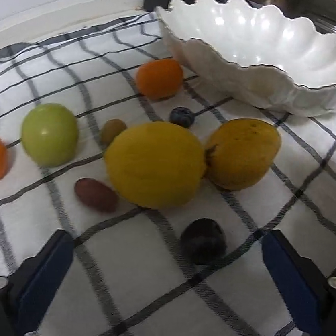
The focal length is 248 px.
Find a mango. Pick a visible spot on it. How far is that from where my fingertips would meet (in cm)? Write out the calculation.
Where the fingertips would meet: at (167, 227), depth ≈ 13.1 cm
Mango: at (243, 153), depth ≈ 15.6 cm
Ahead = object depth − fingertip depth = 15.6 − 13.1 = 2.5 cm
Right of the fingertips ≈ 5.0 cm
Down from the fingertips ≈ -4.2 cm
Total distance = √(ahead² + right² + down²) = √(2.5² + 5.0² + (-4.2)²) = 7.0 cm
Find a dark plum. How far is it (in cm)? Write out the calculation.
Pixel: (204, 241)
Edges: (182, 253), (223, 230)
Span in the image = √((223 − 182)² + (253 − 230)²) = 47 px
Physical span ≈ 2.7 cm
Depth = focal length × physical span ÷ span in the image = 248 × 2.7 ÷ 47 = 14.2 cm
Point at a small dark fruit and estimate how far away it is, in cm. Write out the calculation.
Pixel: (181, 117)
Edges: (170, 112), (194, 120)
Span in the image = √((194 − 170)² + (120 − 112)²) = 25 px
Physical span ≈ 2.3 cm
Depth = focal length × physical span ÷ span in the image = 248 × 2.3 ÷ 25 = 22.8 cm
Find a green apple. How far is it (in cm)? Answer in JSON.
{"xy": [49, 134], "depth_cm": 16.0}
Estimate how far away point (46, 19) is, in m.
0.387
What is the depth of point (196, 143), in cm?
15.0
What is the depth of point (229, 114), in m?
0.237
